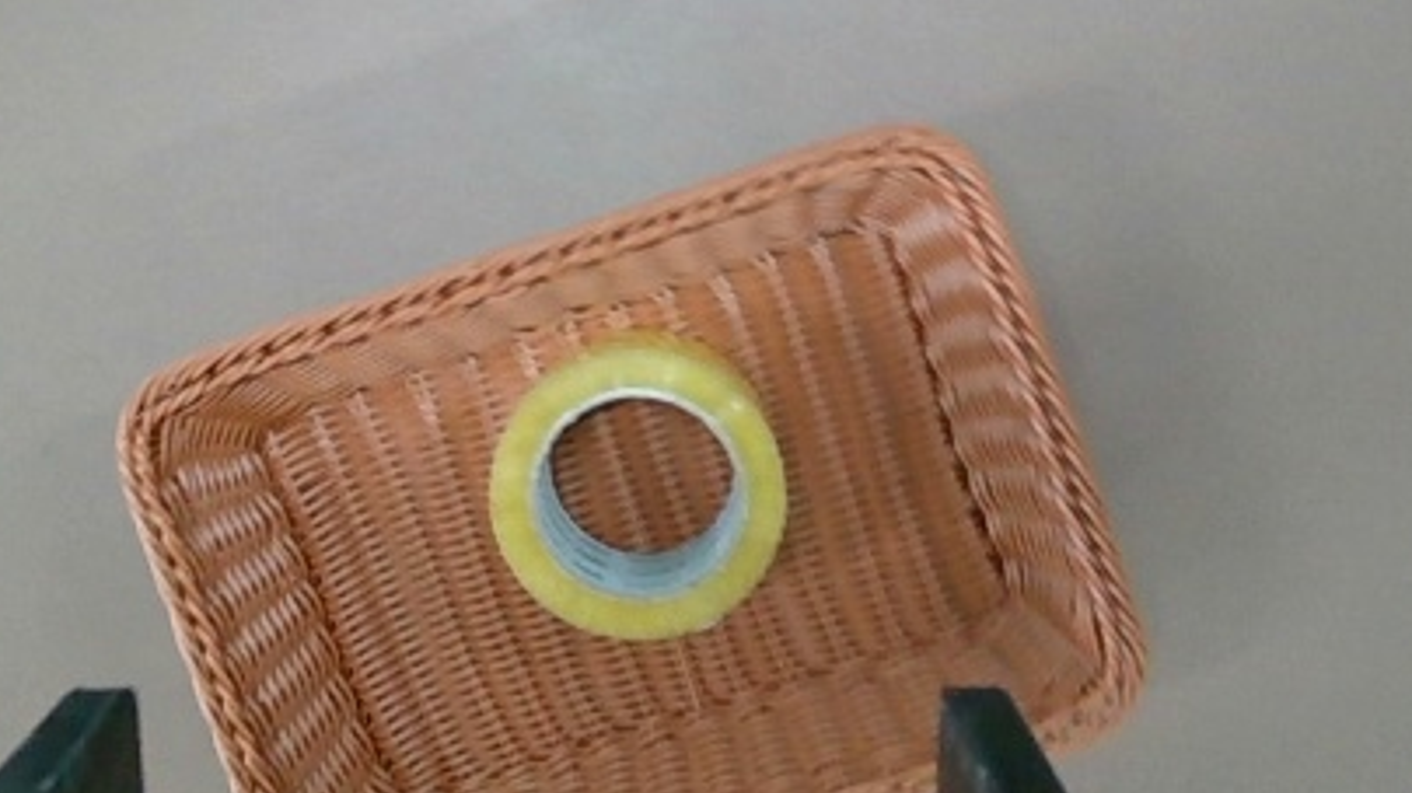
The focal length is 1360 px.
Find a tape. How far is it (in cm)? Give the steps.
Position in the image: (606, 592)
Opposite edges: (572, 361), (705, 627)
Size in the image = sqrt((705 - 572)**2 + (627 - 361)**2) = 297 px
Physical size ~ 11.3 cm
Distance from the camera = focal length * physical size / size in the image = 1360 * 11.3 / 297 = 51.7 cm
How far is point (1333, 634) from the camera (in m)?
0.548
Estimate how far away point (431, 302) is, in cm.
49.9
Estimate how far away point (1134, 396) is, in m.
0.549
